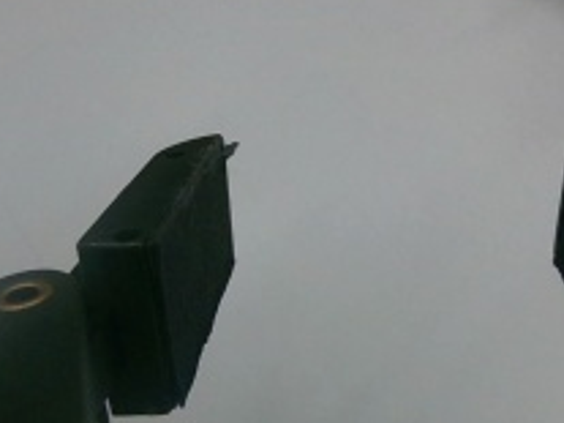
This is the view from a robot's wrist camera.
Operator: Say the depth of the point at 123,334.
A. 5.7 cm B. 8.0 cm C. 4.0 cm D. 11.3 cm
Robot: B
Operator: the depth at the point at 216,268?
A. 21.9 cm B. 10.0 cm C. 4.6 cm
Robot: B
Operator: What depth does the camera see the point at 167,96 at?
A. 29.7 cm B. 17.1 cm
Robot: A
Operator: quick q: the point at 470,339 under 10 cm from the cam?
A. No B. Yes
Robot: A
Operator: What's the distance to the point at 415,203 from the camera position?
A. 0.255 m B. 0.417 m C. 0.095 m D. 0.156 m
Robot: A
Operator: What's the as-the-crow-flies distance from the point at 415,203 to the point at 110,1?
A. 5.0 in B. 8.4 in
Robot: B
